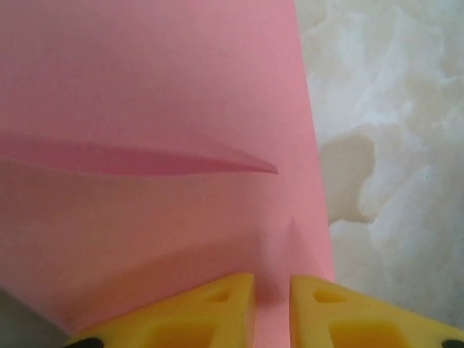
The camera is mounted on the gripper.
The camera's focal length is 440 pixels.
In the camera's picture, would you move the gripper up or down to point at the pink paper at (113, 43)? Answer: Up
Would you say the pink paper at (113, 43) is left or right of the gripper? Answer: Left
